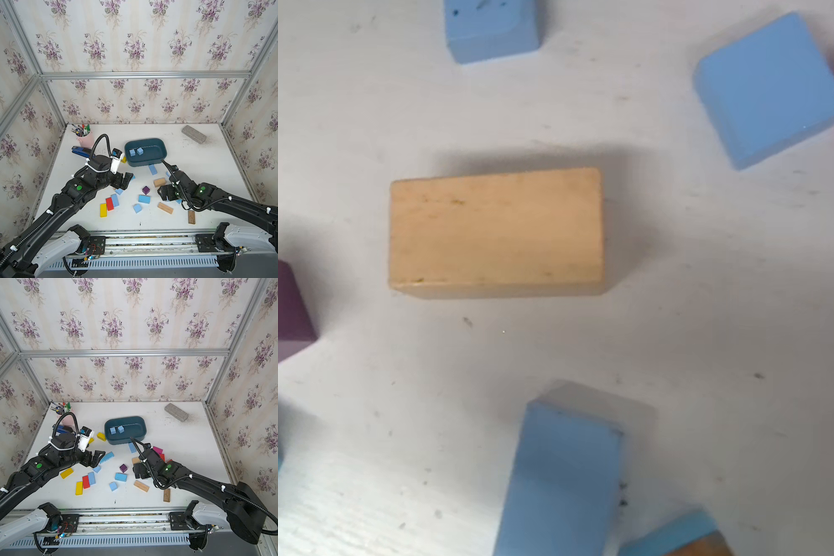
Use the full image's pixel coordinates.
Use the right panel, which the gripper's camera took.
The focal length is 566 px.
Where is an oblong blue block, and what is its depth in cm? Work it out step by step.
Position in the image: (551, 529)
Edge pixels: (500, 521), (607, 546)
Size in pixels = sqrt((607 - 500)^2 + (546 - 521)^2) = 110 px
Physical size ≈ 3.0 cm
Depth = focal length * physical size / size in pixels = 566 * 3.0 / 110 = 15.4 cm
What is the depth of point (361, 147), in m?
0.199
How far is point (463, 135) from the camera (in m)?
0.191
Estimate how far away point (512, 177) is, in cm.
15.6
